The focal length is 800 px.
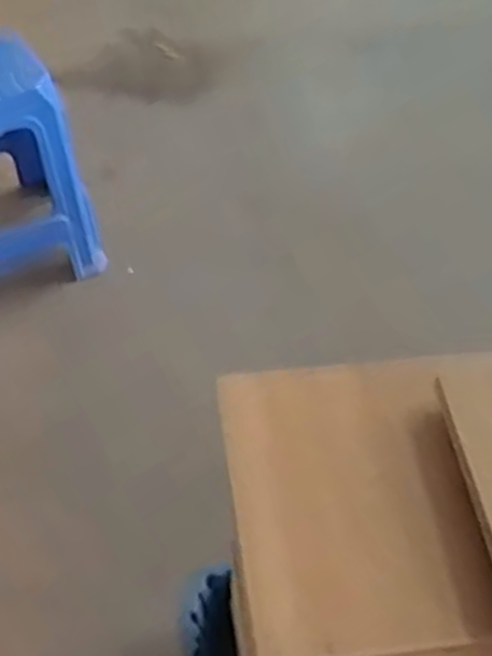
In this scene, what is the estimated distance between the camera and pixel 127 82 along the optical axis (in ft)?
7.11

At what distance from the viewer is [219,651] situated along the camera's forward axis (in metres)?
1.08

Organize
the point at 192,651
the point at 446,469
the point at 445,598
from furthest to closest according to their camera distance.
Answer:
the point at 192,651 → the point at 446,469 → the point at 445,598

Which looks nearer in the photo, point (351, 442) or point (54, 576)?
point (351, 442)

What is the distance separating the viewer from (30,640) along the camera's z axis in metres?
1.45

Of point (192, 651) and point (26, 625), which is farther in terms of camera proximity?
point (26, 625)

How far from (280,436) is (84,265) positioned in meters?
0.99

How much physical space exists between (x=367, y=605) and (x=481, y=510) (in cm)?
14.5

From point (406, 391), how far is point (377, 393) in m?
0.03

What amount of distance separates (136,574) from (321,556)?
0.83 meters

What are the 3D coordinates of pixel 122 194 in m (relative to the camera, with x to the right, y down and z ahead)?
(-0.364, -0.393, 2.318)

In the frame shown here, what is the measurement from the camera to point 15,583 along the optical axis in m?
1.52

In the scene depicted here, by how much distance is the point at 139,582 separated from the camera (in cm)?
151.2

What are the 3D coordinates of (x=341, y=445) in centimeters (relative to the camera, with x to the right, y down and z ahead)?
(10.1, 12.3, 85.0)

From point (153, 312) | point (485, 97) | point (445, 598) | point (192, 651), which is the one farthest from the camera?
point (153, 312)

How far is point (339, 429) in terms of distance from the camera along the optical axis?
0.86 meters

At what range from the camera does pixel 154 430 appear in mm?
1521

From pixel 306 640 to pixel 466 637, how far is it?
0.14 meters

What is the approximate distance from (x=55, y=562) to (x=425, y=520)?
0.93m

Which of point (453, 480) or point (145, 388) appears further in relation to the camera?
point (145, 388)

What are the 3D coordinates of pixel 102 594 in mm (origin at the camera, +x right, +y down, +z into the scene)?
(-266, 491, 1512)

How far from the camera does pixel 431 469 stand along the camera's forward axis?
841mm

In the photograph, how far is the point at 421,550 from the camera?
31.18 inches
